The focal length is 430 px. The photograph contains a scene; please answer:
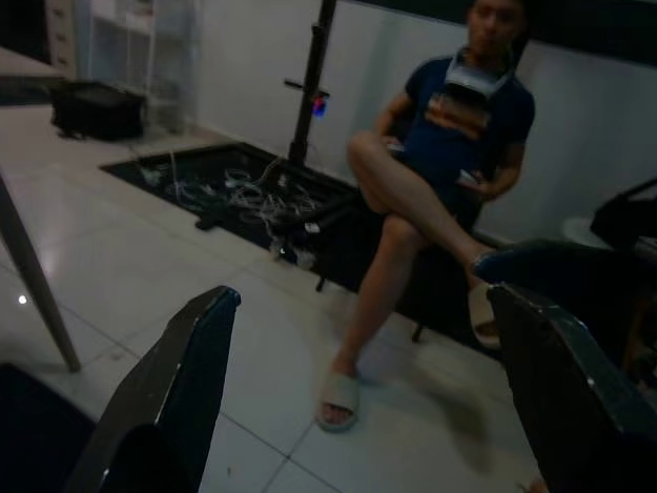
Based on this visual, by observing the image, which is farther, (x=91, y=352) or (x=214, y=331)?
(x=91, y=352)

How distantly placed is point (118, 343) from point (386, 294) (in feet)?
2.26

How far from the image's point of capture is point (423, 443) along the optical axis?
1.04 m

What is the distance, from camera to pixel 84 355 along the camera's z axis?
102.7cm

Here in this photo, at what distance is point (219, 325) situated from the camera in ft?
0.30

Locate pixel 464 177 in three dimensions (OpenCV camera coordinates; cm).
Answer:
(40.9, -21.0, 129.3)

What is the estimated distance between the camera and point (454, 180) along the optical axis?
128.7 cm

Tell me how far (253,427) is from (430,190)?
27.37 inches

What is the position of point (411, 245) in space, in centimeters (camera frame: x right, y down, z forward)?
(20.2, -0.2, 105.1)

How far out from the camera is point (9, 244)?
2.721ft

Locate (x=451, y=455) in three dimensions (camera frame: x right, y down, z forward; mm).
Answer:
(296, 504, 1027)

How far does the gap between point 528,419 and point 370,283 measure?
102.1cm

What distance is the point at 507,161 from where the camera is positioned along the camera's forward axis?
143.0 centimetres

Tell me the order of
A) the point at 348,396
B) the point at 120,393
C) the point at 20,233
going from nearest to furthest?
the point at 120,393 < the point at 20,233 < the point at 348,396

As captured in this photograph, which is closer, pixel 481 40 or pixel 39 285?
pixel 39 285

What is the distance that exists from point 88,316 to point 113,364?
192 millimetres

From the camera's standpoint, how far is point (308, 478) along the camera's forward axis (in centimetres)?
89.5

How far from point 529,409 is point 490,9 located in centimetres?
133.6

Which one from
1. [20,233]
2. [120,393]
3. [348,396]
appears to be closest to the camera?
[120,393]

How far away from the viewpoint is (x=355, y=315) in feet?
3.74

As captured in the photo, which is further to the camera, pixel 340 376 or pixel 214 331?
pixel 340 376

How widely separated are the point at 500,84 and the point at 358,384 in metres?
1.00

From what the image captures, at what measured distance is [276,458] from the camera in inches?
36.22
